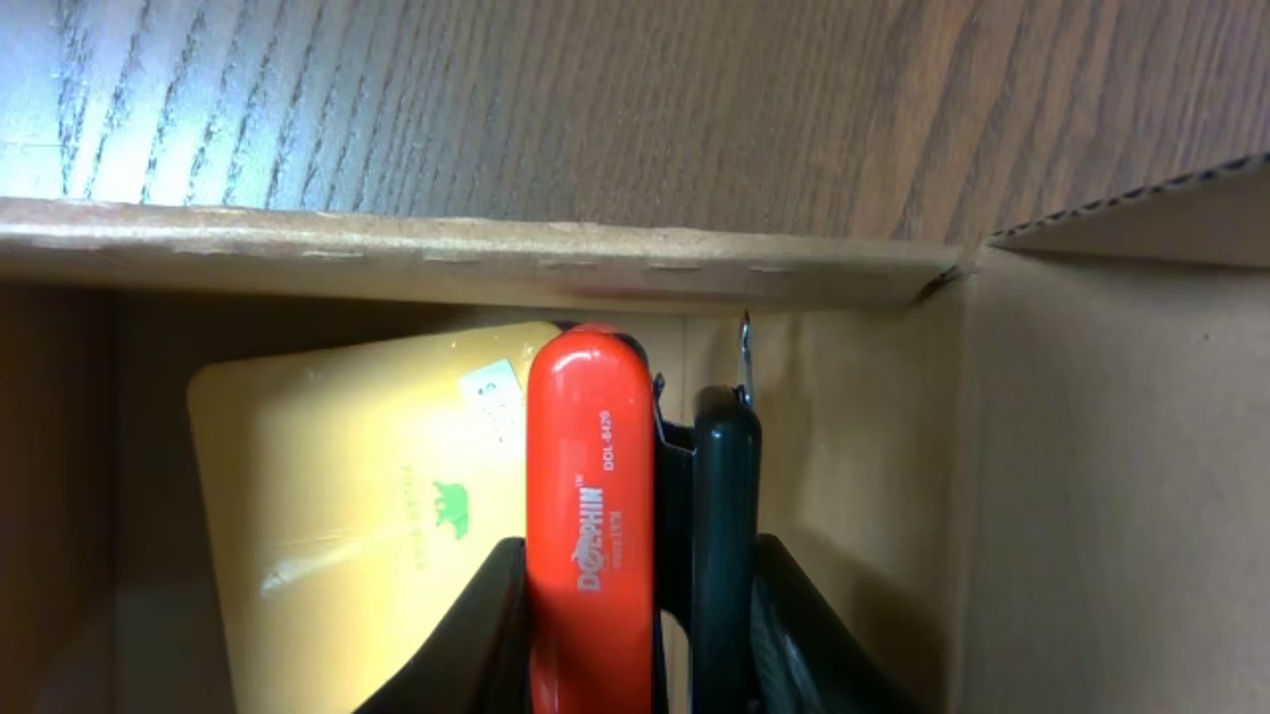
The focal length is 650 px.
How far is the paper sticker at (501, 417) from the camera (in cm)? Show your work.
Real size ≈ 2.1 cm
Edges: (482, 366), (514, 452)
Size in pixels = sqrt((514 - 482)^2 + (452 - 366)^2) = 92 px
Distance from the camera = focal length * real size / size in pixels = 650 * 2.1 / 92 = 14.8 cm
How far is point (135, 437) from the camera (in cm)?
14.2
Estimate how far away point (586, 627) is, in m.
0.076
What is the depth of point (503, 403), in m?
0.145
